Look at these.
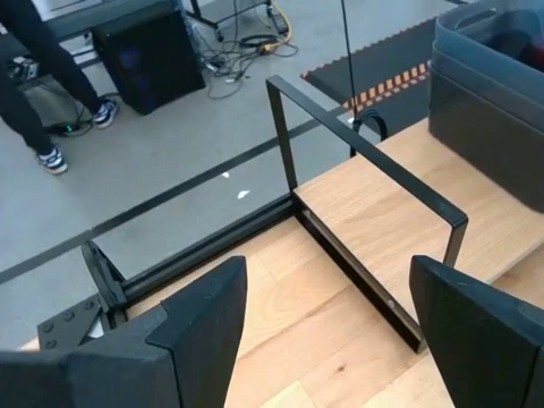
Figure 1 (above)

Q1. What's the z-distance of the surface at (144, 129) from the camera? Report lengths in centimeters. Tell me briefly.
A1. Maybe 239 centimetres.

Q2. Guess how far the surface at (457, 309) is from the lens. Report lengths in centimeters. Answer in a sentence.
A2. I'd say 8 centimetres.

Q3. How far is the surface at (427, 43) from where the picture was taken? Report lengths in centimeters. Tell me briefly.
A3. Somewhere near 249 centimetres.

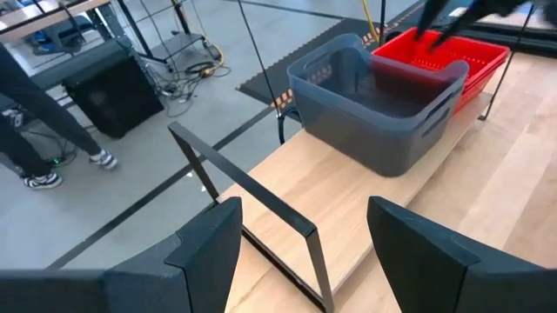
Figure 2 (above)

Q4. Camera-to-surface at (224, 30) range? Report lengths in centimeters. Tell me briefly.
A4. Estimated at 362 centimetres.

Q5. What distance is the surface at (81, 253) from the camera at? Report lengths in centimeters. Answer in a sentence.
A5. That's 159 centimetres.

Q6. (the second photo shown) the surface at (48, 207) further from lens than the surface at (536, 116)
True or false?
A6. true

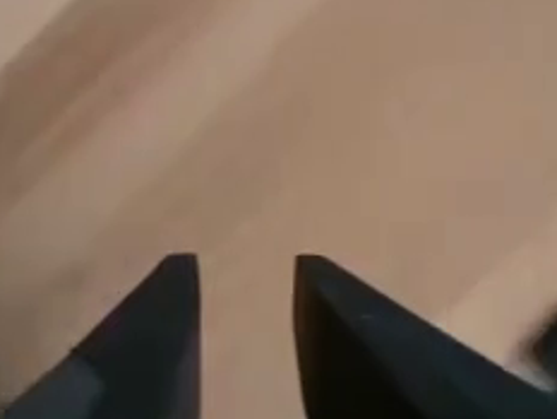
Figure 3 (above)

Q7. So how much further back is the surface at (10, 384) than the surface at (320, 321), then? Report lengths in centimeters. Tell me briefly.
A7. 12 centimetres farther.

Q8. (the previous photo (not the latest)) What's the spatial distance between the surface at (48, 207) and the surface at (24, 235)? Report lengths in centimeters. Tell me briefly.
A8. Roughly 21 centimetres.

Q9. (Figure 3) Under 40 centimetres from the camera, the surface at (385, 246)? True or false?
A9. true

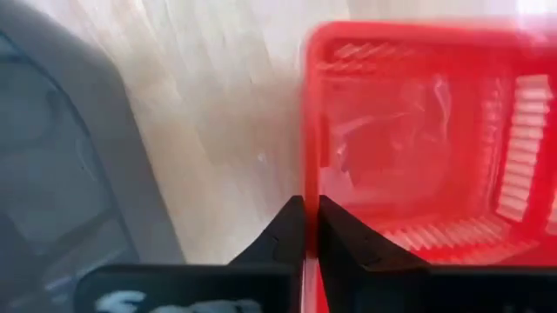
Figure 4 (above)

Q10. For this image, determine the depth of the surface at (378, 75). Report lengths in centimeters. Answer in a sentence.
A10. I'd estimate 14 centimetres.

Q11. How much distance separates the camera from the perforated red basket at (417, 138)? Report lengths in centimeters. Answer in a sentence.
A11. The depth is 15 centimetres.

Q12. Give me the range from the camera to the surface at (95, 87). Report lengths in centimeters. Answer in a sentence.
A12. The surface at (95, 87) sits about 13 centimetres away.

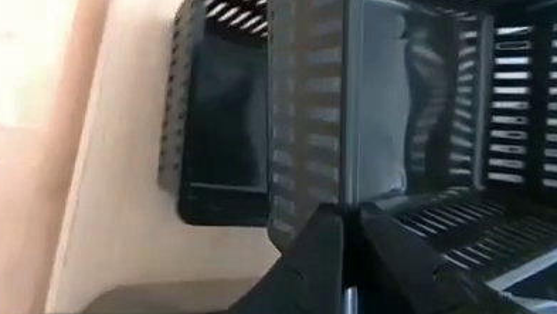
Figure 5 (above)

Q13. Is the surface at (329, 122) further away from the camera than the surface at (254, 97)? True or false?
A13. false

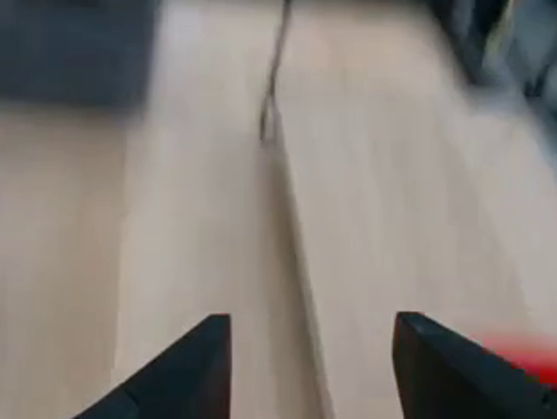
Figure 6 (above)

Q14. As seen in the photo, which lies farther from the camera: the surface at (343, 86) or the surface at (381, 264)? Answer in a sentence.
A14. The surface at (343, 86) is farther.

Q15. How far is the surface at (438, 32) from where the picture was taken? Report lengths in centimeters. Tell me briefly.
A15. About 61 centimetres.

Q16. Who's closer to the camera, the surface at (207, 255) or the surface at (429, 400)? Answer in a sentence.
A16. I'd say the surface at (429, 400).

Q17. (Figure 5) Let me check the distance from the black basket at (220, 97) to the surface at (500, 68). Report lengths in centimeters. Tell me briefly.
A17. 15 centimetres or so.

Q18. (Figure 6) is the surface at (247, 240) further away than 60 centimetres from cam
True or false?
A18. false

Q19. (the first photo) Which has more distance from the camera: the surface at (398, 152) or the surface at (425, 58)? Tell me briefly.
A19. The surface at (425, 58), I'd say.

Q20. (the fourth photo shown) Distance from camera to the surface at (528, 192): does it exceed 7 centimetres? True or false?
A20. true

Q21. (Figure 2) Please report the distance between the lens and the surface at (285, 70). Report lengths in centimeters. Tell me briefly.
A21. 257 centimetres, roughly.

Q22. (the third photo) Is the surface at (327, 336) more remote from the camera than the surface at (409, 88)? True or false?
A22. false

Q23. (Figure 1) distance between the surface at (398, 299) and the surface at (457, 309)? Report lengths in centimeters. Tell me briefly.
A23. Roughly 25 centimetres.

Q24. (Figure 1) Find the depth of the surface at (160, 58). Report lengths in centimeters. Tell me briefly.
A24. Looks like 237 centimetres.

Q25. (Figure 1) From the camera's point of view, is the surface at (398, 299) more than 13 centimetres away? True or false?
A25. true

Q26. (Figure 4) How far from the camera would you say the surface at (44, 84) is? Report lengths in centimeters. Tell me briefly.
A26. 13 centimetres.

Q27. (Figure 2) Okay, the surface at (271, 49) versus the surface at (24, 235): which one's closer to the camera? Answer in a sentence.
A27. The surface at (24, 235) sits closer.

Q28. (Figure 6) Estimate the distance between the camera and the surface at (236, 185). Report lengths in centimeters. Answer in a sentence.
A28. The surface at (236, 185) sits about 40 centimetres away.

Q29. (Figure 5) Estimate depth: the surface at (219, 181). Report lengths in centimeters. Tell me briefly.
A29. Close to 24 centimetres.

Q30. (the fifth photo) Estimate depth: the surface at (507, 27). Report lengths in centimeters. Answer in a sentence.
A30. The depth is 24 centimetres.

